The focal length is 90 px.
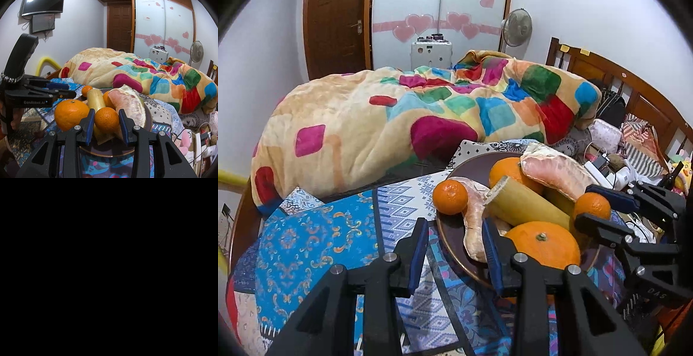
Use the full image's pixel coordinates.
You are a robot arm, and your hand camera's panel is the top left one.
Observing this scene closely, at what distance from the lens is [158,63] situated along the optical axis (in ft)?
2.819

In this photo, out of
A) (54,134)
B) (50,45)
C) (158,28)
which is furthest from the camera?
(158,28)

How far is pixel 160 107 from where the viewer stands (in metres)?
0.221

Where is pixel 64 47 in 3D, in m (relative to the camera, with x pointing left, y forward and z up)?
(0.786, 1.254, 0.740)

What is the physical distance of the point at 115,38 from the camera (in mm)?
2322

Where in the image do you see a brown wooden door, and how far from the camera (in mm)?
(119, 26), 2067 mm

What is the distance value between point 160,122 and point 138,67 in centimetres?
56.3

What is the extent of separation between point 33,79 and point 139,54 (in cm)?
201.1

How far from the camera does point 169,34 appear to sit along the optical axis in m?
1.204

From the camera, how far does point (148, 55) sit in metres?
1.679

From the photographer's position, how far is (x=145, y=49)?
1659 mm

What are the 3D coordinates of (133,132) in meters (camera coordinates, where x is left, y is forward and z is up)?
(-0.024, 0.073, -0.041)

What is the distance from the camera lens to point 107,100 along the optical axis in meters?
0.175

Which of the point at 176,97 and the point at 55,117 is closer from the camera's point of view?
the point at 55,117

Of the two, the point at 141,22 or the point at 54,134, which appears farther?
the point at 141,22

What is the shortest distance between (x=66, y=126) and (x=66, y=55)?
5.206 feet

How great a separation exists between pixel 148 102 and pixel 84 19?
2.072m

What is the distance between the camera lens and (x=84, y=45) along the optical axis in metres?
1.727
